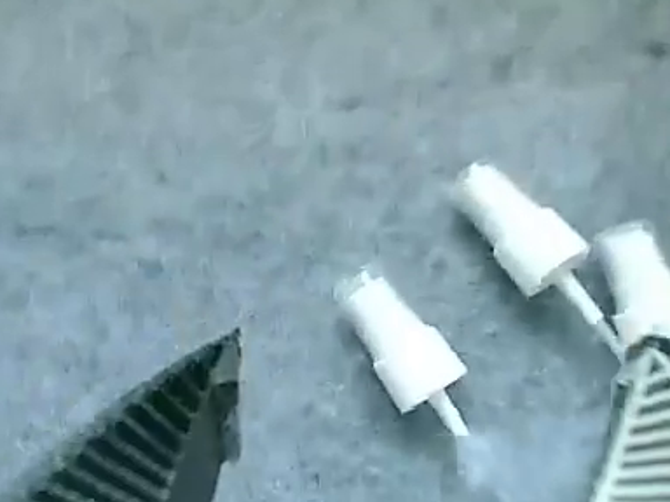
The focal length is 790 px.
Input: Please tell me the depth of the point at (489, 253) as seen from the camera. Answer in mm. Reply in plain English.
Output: The point at (489, 253) appears at a camera distance of 254 millimetres.
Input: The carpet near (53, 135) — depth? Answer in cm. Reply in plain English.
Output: Seen from the camera, the carpet near (53, 135) lies at a depth of 27.7 centimetres.
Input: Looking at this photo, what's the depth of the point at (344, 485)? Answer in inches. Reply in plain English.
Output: The depth of the point at (344, 485) is 9.3 inches.
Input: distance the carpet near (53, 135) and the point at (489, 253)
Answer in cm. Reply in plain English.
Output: The straight-line distance between the carpet near (53, 135) and the point at (489, 253) is 15.8 centimetres.
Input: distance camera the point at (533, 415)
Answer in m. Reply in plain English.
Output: The camera sees the point at (533, 415) at a depth of 0.239 metres.
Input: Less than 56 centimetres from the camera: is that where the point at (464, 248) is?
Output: yes
